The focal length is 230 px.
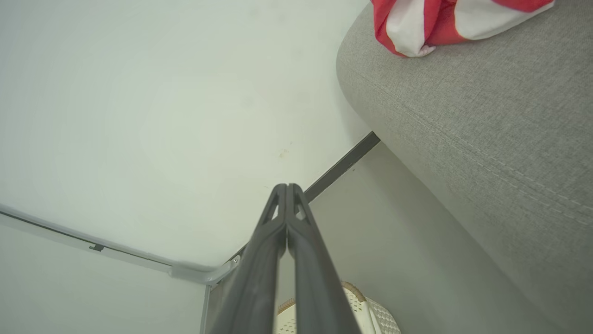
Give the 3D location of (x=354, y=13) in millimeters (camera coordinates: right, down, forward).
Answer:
(122, -354, 467)

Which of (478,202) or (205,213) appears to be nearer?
(478,202)

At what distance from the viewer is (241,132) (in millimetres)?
602

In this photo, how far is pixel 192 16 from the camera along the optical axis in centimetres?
43.1

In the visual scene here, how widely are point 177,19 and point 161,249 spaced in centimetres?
75.5

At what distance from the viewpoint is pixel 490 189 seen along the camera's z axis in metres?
0.162

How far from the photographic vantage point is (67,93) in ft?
1.553

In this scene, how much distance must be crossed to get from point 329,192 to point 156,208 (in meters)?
0.564

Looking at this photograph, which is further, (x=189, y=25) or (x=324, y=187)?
(x=324, y=187)

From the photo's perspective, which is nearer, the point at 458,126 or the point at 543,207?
the point at 543,207

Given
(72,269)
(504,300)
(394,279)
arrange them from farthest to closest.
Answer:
(72,269)
(394,279)
(504,300)

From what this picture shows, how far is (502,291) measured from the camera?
35.8 centimetres

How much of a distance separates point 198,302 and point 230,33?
918mm

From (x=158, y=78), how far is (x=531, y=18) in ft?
1.940

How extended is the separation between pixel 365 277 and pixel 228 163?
0.479 m

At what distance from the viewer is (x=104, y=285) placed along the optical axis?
0.702 meters

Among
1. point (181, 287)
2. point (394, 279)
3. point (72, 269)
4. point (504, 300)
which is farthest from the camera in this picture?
point (181, 287)

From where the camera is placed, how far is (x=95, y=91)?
48.2 cm

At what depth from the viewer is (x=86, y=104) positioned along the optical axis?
0.494 meters

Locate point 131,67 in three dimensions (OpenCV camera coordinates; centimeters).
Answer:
(-34.8, -24.4, 46.8)

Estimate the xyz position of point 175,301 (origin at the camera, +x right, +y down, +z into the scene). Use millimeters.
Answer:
(-447, 441, 820)

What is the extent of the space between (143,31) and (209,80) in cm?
14.6

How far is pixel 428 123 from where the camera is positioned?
21.5cm
